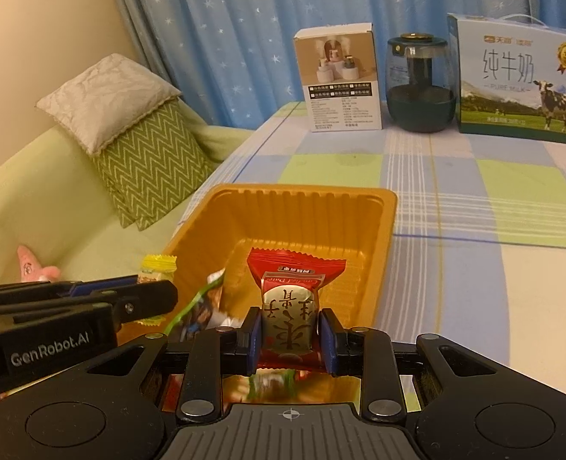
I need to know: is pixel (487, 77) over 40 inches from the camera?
no
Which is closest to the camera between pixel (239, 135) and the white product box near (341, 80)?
the white product box near (341, 80)
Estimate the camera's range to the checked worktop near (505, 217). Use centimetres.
~31.6 centimetres
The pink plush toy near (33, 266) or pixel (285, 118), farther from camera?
the pink plush toy near (33, 266)
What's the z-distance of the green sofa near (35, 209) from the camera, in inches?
~36.2 inches
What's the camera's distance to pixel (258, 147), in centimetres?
~57.8 centimetres
